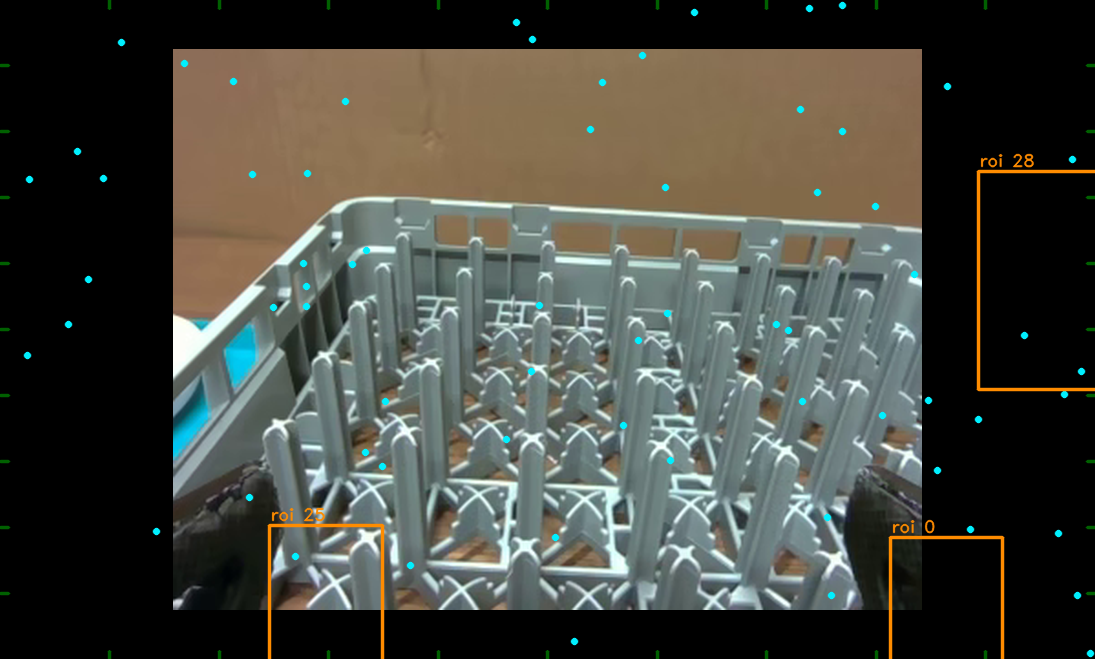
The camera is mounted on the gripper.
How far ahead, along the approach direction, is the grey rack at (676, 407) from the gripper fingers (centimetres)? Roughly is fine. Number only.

25

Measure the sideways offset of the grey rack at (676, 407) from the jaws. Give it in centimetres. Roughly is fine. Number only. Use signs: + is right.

+8

